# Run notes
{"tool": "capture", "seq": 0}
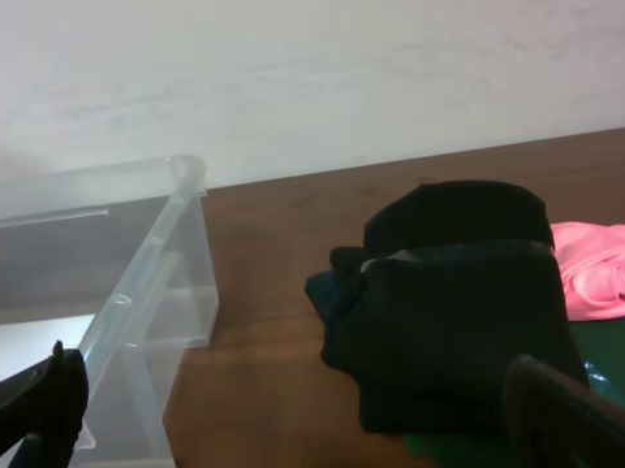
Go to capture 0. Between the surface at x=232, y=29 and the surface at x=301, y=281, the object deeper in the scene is the surface at x=232, y=29.
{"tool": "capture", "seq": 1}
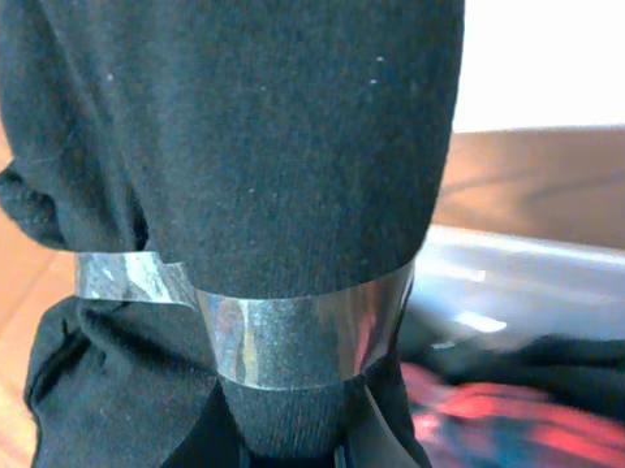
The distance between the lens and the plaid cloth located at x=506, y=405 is 24.5 centimeters.
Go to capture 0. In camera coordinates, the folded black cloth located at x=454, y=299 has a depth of 22.5 centimeters.
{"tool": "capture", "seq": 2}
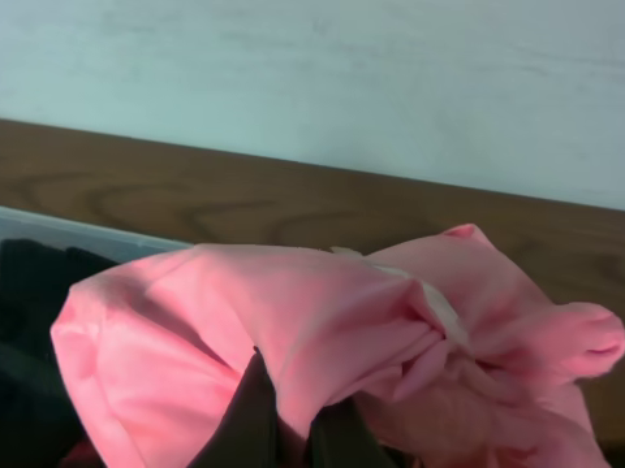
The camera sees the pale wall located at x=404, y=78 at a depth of 39.3 centimeters.
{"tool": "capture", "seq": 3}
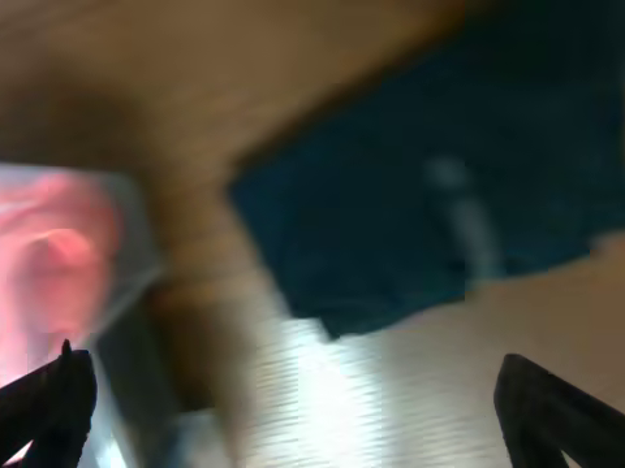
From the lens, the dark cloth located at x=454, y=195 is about 22.7 centimeters away.
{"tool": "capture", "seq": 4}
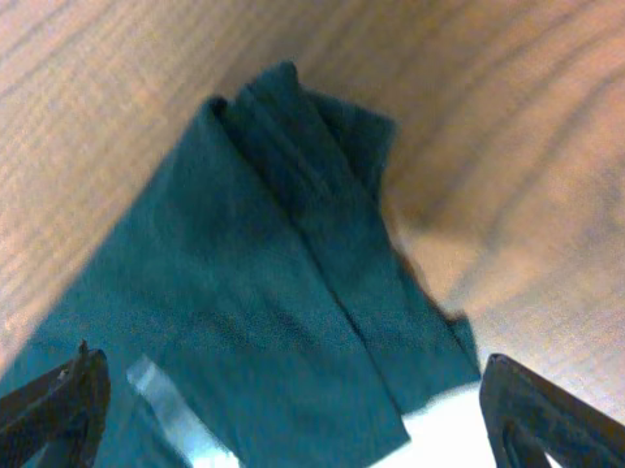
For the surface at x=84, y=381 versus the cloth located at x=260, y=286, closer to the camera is the surface at x=84, y=381.
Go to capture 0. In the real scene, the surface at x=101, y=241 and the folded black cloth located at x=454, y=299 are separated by 30.6 centimeters, point to point.
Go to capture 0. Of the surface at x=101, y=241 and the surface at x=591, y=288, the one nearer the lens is the surface at x=591, y=288.
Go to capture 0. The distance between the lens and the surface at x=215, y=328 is 36.3 centimeters.
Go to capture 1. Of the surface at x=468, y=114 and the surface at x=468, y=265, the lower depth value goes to the surface at x=468, y=265.
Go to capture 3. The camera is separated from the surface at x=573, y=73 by 21.5 centimeters.
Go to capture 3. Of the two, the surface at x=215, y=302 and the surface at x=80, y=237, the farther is the surface at x=215, y=302.
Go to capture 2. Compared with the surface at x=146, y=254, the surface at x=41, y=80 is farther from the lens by 19.0 centimeters.
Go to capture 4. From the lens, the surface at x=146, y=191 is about 17.7 centimeters away.
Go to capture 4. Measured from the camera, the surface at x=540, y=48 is 14.5 centimeters away.
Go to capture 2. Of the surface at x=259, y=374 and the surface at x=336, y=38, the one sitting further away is the surface at x=336, y=38.
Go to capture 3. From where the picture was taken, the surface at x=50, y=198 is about 18.6 centimeters away.
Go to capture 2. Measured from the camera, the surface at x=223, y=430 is 6.2 centimeters away.
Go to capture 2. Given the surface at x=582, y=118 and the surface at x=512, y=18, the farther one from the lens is the surface at x=582, y=118.
